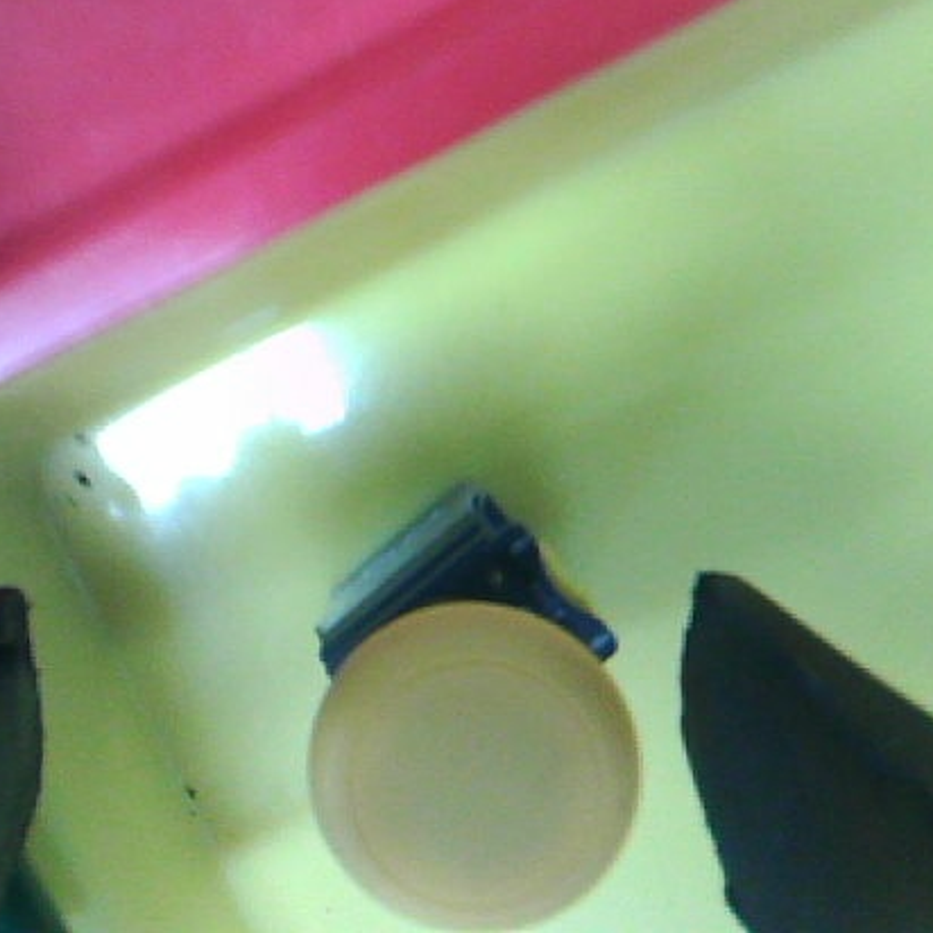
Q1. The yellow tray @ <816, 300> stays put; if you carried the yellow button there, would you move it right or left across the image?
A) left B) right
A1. B

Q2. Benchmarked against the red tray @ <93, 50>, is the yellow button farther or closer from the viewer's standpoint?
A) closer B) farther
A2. A

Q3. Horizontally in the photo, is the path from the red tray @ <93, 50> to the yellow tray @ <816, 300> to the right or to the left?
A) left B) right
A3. B

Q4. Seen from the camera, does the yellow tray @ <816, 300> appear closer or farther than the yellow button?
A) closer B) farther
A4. B

